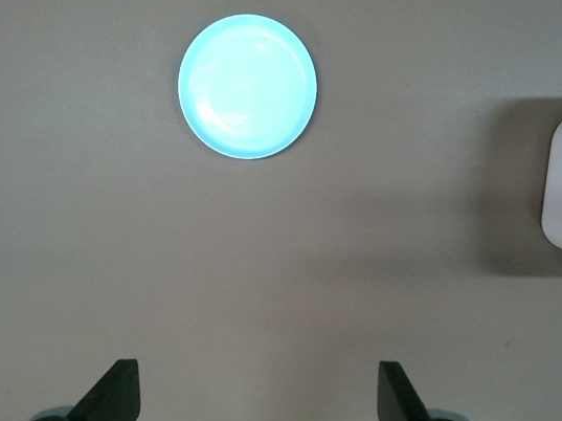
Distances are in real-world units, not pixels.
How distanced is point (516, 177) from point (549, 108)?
0.10 m

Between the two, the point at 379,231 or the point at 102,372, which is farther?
the point at 102,372

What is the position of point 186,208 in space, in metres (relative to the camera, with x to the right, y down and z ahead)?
(-0.138, -0.002, 0.595)

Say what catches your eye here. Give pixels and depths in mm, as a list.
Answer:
- blue plate (247, 86): 565 mm

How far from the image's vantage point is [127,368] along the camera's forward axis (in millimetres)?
141

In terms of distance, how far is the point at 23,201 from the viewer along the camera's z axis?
0.60 metres

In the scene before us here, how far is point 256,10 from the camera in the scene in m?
0.56

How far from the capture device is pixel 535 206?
1.928 feet

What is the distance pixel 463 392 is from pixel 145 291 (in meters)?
0.53

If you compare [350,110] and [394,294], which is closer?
[350,110]

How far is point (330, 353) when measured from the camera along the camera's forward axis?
2.050ft

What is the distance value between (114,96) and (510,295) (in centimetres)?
65.1

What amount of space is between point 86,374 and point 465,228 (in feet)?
2.07

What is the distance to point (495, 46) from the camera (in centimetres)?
55.7

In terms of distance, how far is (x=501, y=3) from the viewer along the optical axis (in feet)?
1.80

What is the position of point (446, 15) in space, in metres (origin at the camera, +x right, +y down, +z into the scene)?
(0.222, -0.262, 0.553)

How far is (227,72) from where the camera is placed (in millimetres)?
563
